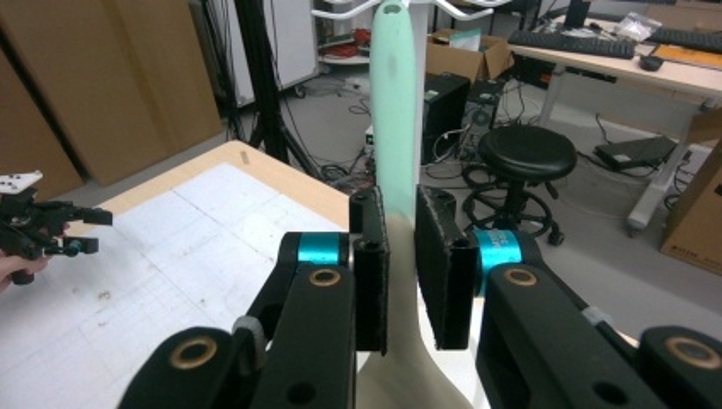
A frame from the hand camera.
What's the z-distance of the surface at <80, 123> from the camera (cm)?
173.7 centimetres
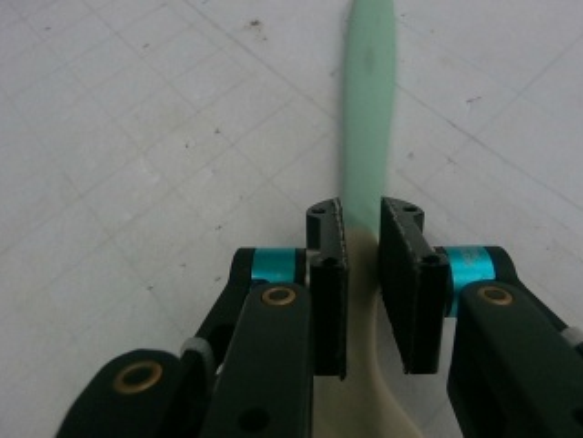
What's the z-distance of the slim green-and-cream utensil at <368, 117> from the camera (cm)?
13.0 centimetres
